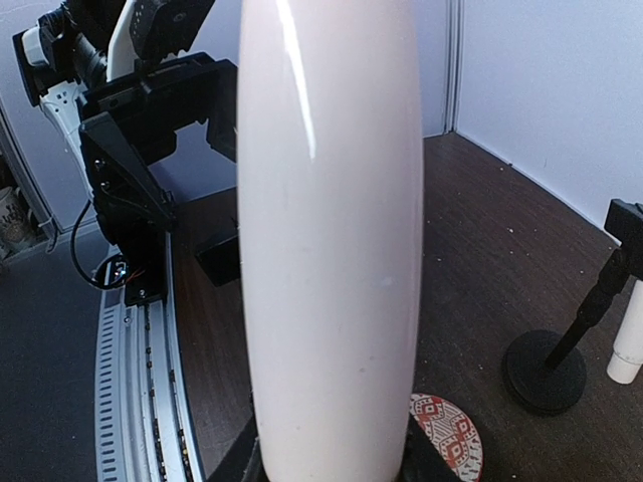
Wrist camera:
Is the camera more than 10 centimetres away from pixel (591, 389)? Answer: yes
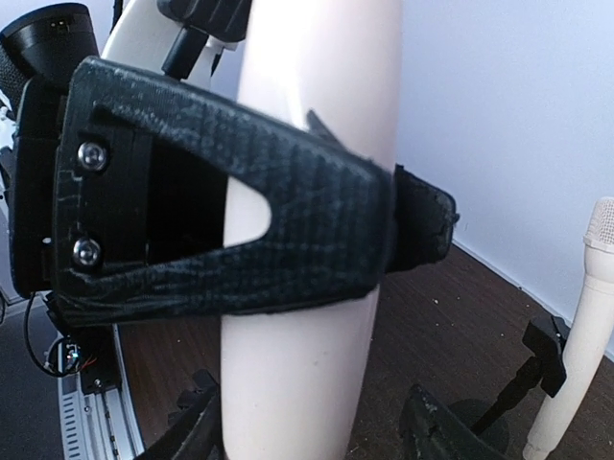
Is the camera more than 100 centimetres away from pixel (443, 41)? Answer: no
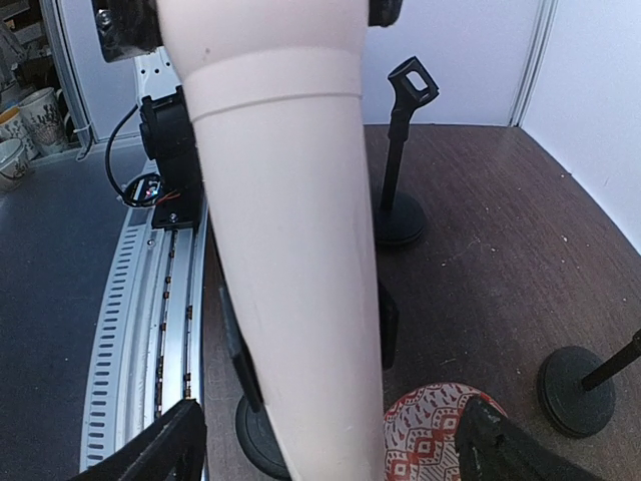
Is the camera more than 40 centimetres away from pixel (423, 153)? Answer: yes
